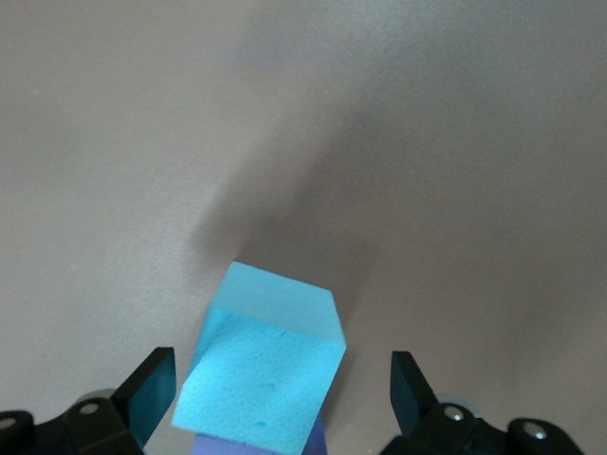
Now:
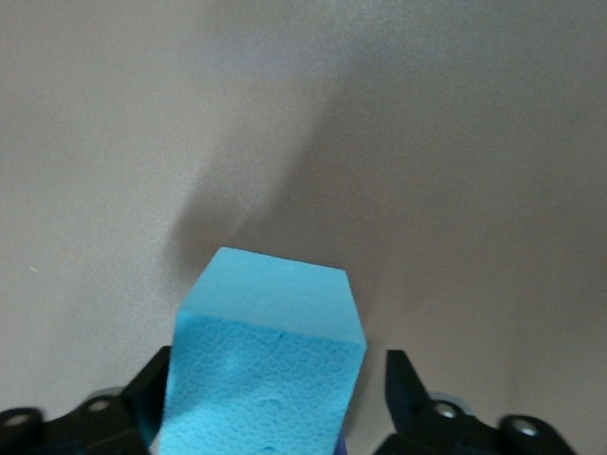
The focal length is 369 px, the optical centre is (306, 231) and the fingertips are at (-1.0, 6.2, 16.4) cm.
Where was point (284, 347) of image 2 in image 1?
[285, 342]
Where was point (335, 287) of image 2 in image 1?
[322, 302]
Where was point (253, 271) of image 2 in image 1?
[260, 284]
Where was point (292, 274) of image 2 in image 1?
[290, 289]
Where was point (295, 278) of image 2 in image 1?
[292, 292]
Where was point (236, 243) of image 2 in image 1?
[250, 253]
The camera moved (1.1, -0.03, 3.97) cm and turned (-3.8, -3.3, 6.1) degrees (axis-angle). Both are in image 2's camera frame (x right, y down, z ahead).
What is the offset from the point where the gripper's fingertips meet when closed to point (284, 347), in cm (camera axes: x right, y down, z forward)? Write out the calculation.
In image 1: (285, 342)
Lens distortion: small
Without the rotation = (285, 342) rotated by (3.8, 3.3, -6.1) degrees = (317, 316)
Shift in x = 317 − 284 = 33 px
Pixels from centre = 317 − 306 = 11 px
Depth = (focal length × move right − pixels from centre × move ahead) / shift = (369 × 1.1 − 11 × 3.97) / 33 = (405.9 − 43.67) / 33 = 362.23 / 33 = 11.0 cm
Right of the camera = (x − centre x) × depth / focal length = (284 − 306) × 11.0 / 369 = -0.7 cm
Down from the camera = (y − centre y) × depth / focal length = (347 − 231) × 11.0 / 369 = 3.5 cm
Offset = (right, down, depth) − fingertips = (-0.7, 3.5, 11.0) − (-1.0, 6.2, 16.4) = (0.3, -2.7, -5.4) cm
If I closed now, would that point be between the fingertips? no
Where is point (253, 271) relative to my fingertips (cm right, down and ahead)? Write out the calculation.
In image 1: (260, 284)
Lens distortion: small
Without the rotation = (260, 284) rotated by (3.8, 3.3, -6.1) degrees = (286, 262)
Shift in x = 286 − 253 = 33 px
Pixels from centre = 286 − 306 = -20 px
Depth = (focal length × move right − pixels from centre × move ahead) / shift = (369 × 1.1 − (-20) × 3.97) / 33 = (405.9 − (-79.4)) / 33 = 485.3 / 33 = 14.7 cm
Right of the camera = (x − centre x) × depth / focal length = (253 − 306) × 14.7 / 369 = -2.1 cm
Down from the camera = (y − centre y) × depth / focal length = (271 − 231) × 14.7 / 369 = 1.6 cm
Offset = (right, down, depth) − fingertips = (-2.1, 1.6, 14.7) − (-1.0, 6.2, 16.4) = (-1.1, -4.6, -1.7) cm
If I closed now, would that point be between the fingertips? no
